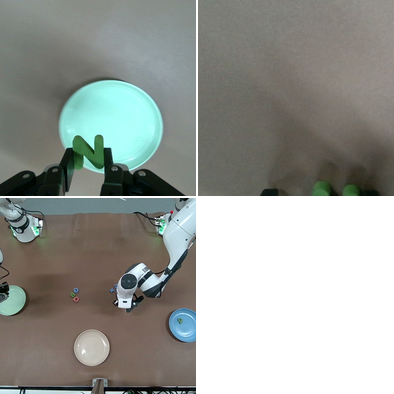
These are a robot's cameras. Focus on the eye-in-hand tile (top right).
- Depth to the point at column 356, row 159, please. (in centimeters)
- 14.5 centimeters
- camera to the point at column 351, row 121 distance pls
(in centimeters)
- 14.2 centimeters
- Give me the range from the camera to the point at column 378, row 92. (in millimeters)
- 137 millimeters
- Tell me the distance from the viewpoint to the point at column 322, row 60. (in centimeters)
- 13.9 centimeters
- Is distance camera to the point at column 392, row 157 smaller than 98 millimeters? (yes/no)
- no
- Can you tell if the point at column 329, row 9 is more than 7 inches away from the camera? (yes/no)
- no
